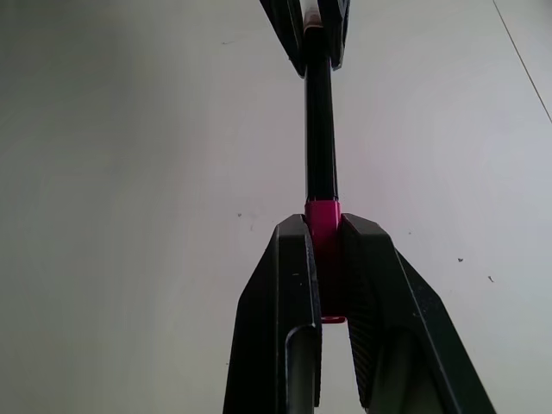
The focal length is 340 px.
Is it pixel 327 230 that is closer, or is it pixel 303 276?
pixel 303 276

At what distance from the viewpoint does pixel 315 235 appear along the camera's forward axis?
91mm

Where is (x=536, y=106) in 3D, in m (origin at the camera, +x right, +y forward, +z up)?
(0.199, 0.252, 0.075)

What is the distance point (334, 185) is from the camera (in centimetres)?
9.9

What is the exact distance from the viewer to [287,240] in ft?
0.248

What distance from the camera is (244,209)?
190 mm

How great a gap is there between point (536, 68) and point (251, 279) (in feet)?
1.029

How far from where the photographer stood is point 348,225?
8.7 cm

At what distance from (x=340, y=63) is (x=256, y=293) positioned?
89 mm

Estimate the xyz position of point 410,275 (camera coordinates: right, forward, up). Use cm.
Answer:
(2.8, 6.9, -1.4)

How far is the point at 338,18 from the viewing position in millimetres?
111

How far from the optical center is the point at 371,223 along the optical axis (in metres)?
0.089

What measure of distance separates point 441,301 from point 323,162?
0.165 feet

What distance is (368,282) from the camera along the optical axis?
66mm

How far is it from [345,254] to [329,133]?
0.126ft

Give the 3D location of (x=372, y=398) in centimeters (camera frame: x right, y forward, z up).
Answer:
(2.0, 6.7, -3.8)

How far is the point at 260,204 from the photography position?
0.191 metres

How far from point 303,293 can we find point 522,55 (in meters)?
0.316

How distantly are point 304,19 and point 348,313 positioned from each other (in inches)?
3.98
